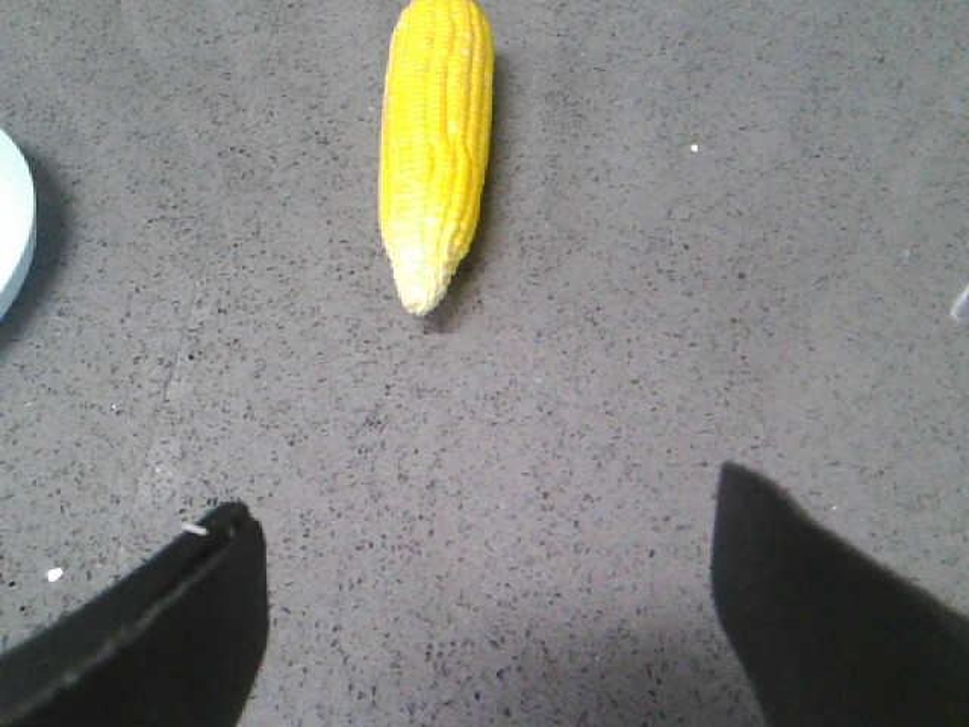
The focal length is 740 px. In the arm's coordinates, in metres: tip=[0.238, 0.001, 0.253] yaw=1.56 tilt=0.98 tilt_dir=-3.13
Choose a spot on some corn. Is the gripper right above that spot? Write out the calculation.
Corn: pixel (435, 129)
Where the gripper would land: (523, 717)
Error right in the image ~ -0.025 m
Error up in the image ~ 0.218 m
Image right, in the arm's axes = (cos(yaw), sin(yaw)) = (cos(1.56), sin(1.56)) = (0.011, 1.000)
Image up, in the arm's axes = (-sin(yaw), cos(yaw)) = (-1.000, 0.011)
Move = error right * image right + error up * image up = -0.025 * (0.011, 1.000) + 0.218 * (-1.000, 0.011) = (-0.218, -0.023) m
Target = tip + move = (0.238, 0.001) + (-0.218, -0.023) = (0.020, -0.022) m
Distance to move = sqrt((-0.218)**2 + (-0.023)**2) = 0.219 m
Lined up (within 0.02 m)? 0.219 >= 0.02, so no
